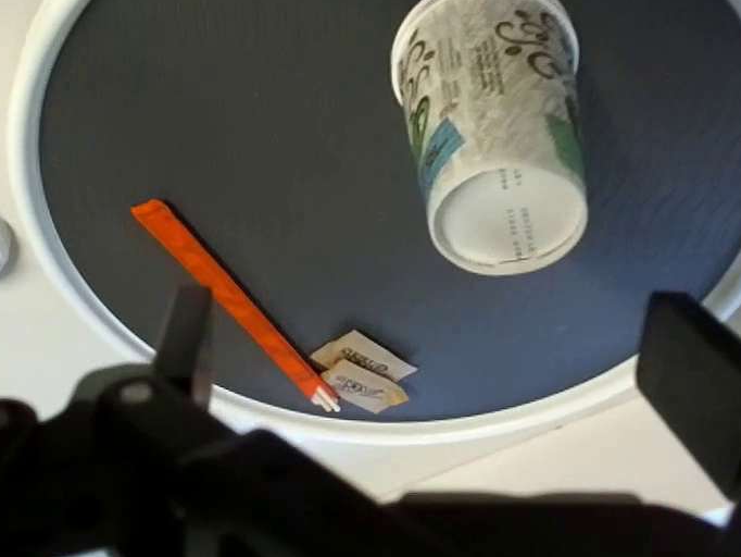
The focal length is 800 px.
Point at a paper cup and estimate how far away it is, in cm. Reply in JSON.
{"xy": [484, 51], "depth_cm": 34.3}
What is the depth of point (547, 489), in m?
0.629
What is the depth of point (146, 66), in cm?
42.8
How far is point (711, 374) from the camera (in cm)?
13.4
